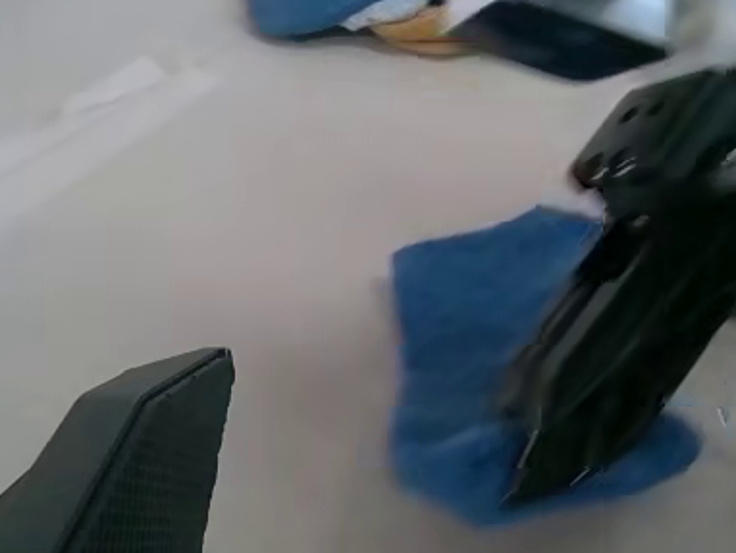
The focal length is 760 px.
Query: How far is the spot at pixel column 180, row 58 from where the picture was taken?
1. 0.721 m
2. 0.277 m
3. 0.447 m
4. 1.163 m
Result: 3. 0.447 m
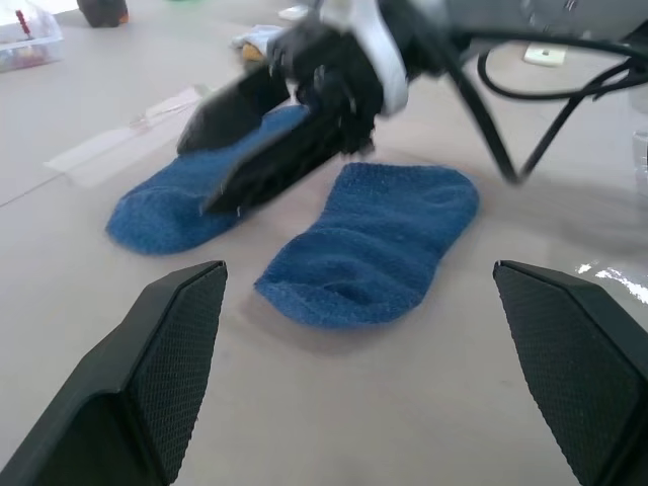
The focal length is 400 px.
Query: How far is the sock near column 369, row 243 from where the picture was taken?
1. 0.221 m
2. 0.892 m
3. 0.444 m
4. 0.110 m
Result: 1. 0.221 m
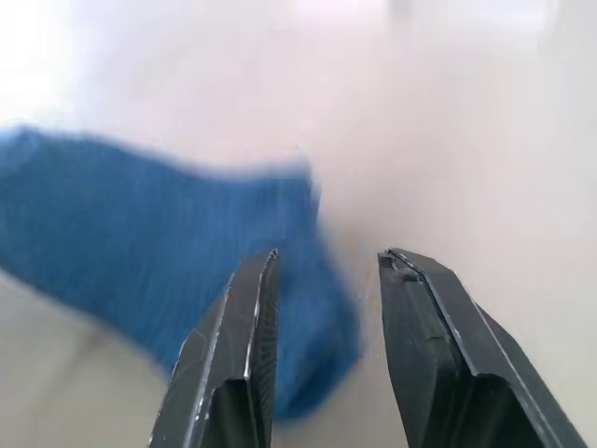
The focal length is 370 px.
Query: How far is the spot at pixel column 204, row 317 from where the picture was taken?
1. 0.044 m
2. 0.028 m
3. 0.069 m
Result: 3. 0.069 m
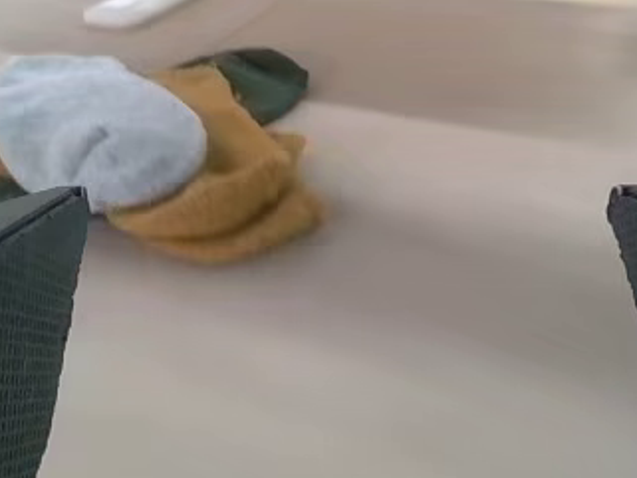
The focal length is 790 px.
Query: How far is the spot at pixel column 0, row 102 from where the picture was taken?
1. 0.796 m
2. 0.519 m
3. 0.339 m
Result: 3. 0.339 m
